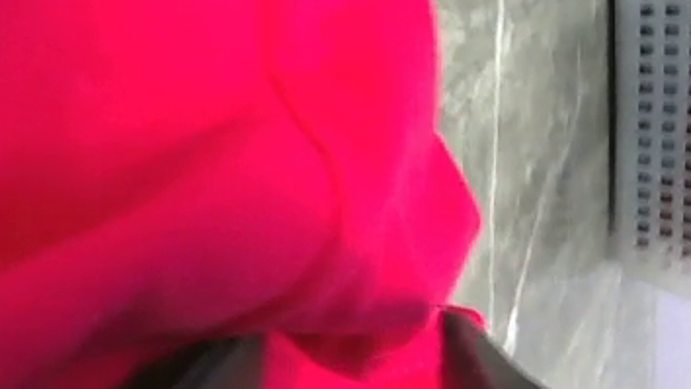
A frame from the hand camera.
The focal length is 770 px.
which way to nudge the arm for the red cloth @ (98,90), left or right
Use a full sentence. With the gripper as reference, the red cloth sits to the left.
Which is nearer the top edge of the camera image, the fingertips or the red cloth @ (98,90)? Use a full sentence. The red cloth @ (98,90) is nearer the top of the camera image than the fingertips.
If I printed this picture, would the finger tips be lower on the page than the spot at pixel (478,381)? No.
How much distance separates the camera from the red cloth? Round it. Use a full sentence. Looking through the camera, the red cloth is about 4 inches away.
